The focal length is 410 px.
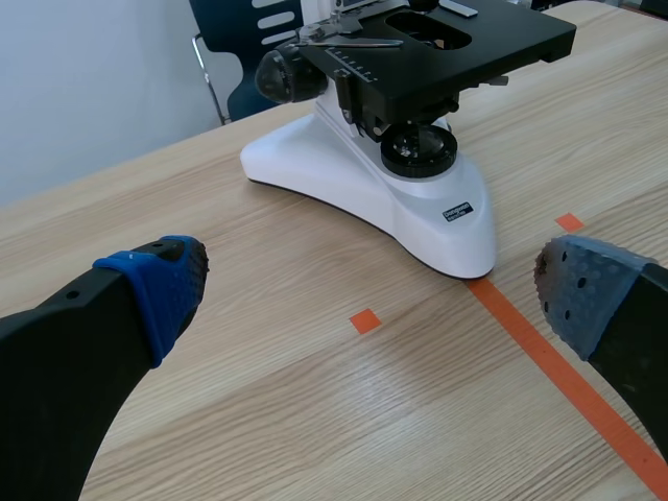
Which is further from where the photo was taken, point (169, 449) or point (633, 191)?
point (633, 191)

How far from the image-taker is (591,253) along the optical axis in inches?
3.48

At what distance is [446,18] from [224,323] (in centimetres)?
29.3

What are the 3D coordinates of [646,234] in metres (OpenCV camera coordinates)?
(0.275, -0.021, 0.360)

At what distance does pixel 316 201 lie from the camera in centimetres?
44.6

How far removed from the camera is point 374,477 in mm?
262

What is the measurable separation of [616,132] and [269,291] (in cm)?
42.3

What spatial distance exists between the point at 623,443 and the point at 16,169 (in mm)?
1446

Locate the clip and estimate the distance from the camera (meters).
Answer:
[350,43], 0.274 meters

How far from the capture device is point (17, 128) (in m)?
1.091

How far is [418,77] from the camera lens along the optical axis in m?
0.234

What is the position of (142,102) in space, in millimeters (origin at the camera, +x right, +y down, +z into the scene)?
(-577, -460, 1206)

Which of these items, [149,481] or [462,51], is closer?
[462,51]

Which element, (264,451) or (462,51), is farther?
(264,451)

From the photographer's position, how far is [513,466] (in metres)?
0.256

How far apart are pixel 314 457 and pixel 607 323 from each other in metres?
0.235

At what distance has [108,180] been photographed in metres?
0.532

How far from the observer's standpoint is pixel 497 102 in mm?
528
